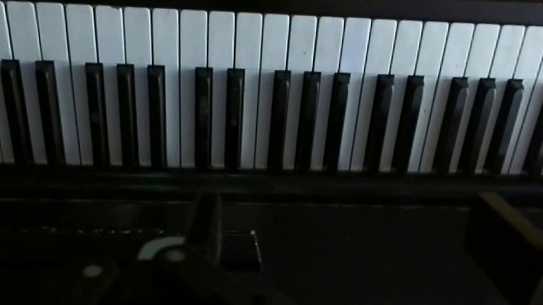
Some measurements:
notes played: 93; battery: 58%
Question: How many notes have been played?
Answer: 93 notes

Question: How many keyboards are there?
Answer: There is one keyboard in view.

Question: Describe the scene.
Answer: A piano-style keyboard with white and black keys runs across the top of the view. The lower part is very dark, with some dim black shapes that are hard to make out.

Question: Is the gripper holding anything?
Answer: No held object can be seen, though the lower part of the photo is very dark.

Question: How far apart, point to point, are the black key @ (203, 118) and point (339, 69)? (Unit: centimetres) Number only.
Answer: 13.0

